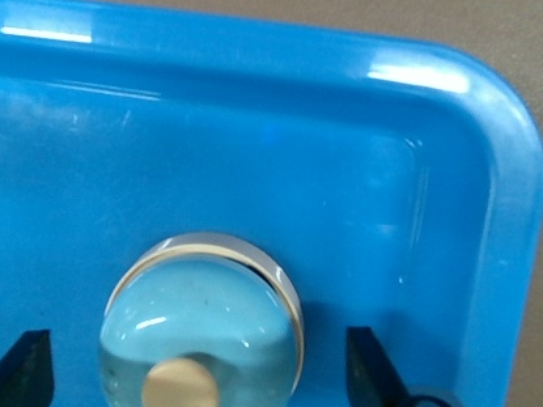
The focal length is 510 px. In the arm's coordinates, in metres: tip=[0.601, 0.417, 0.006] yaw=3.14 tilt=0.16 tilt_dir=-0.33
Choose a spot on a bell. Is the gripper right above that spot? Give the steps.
Bell: pixel (202, 322)
Spot straight below the gripper: (198, 338)
Error right in the picture: about 0.007 m
Error up in the picture: about 0.017 m
Picture right, in the arm's axes = (cos(yaw), sin(yaw)) = (cos(3.14), sin(3.14)) = (-1.000, 0.002)
Picture up, in the arm's axes = (-sin(yaw), cos(yaw)) = (-0.002, -1.000)
Move = error right * picture right + error up * picture up = 0.007 * (-1.000, 0.002) + 0.017 * (-0.002, -1.000) = (-0.007, -0.017) m
Target = tip + move = (0.601, 0.417) + (-0.007, -0.017) = (0.594, 0.400) m
Distance to move = sqrt((-0.007)^2 + (-0.017)^2) = 0.018 m
Lined up (within 0.02 m)? 0.018 < 0.02, so yes
